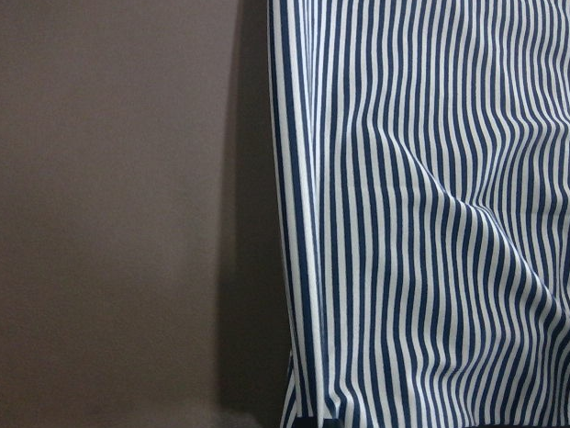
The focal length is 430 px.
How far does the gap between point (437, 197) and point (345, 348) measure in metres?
0.088

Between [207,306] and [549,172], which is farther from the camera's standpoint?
[549,172]

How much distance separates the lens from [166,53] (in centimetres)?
18.5

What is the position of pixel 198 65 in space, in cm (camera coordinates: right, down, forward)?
(-3.8, -6.5, 18.9)

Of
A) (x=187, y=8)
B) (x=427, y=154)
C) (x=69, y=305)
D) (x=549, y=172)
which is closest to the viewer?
(x=69, y=305)

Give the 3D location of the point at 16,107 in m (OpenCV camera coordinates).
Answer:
(-0.102, -0.040, 0.162)

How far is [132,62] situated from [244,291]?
107 mm

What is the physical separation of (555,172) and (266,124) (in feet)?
0.574

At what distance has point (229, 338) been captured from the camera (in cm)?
17.7

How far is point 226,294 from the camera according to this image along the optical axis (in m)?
0.179

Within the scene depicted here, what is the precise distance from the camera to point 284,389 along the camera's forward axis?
0.599 ft

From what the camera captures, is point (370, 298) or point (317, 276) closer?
point (317, 276)

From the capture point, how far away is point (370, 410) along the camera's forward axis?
18.8cm

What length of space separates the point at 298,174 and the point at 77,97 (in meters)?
0.093

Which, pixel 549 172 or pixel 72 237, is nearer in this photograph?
pixel 72 237

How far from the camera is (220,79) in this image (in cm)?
19.2

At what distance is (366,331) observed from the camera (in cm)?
19.7

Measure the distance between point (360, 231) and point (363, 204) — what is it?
14mm

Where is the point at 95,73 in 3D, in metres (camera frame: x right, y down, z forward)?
(-0.076, -0.057, 0.173)

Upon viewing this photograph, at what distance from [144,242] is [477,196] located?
173 millimetres

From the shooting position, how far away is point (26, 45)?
0.166 meters

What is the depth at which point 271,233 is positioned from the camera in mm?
190

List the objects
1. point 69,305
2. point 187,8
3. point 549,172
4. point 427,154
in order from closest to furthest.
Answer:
point 69,305, point 187,8, point 427,154, point 549,172
